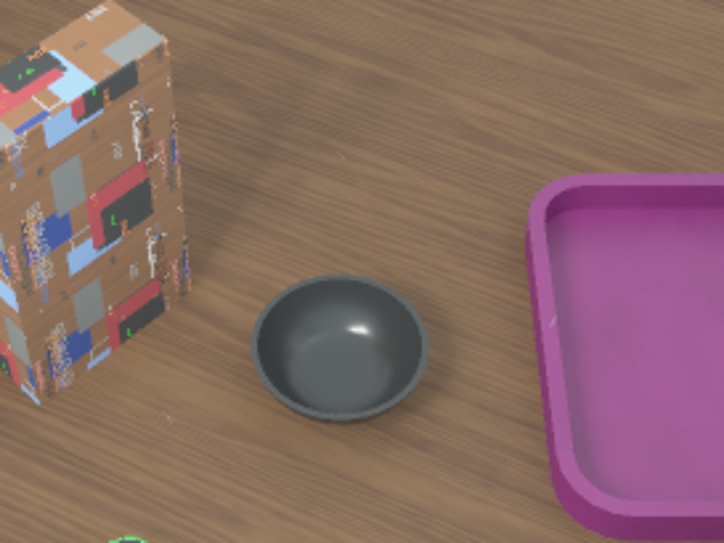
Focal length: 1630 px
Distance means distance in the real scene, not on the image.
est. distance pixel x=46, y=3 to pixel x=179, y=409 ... 29.5 centimetres.
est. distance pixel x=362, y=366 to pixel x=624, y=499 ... 13.4 centimetres.
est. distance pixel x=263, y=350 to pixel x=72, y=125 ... 16.0 centimetres.
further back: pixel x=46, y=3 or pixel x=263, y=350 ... Pixel x=46, y=3.
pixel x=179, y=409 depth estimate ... 76.4 centimetres.
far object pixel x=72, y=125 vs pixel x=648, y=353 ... Pixel x=648, y=353.
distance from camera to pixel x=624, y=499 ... 73.8 centimetres.
